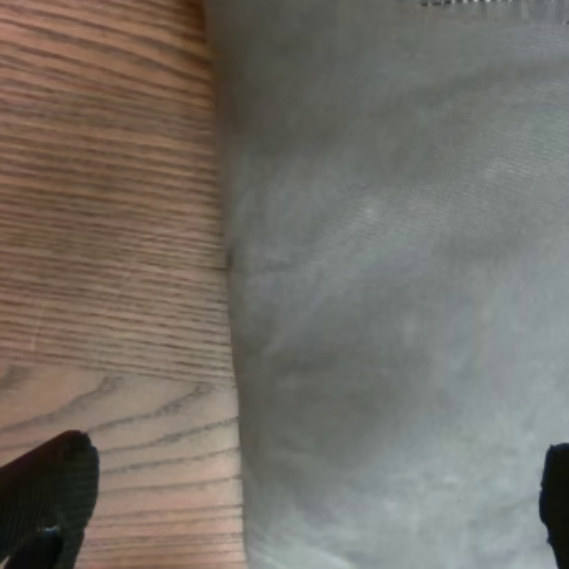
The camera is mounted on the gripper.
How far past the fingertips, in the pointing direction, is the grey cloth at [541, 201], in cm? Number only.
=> 9.5
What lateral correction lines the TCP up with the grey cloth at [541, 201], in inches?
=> right 2.8
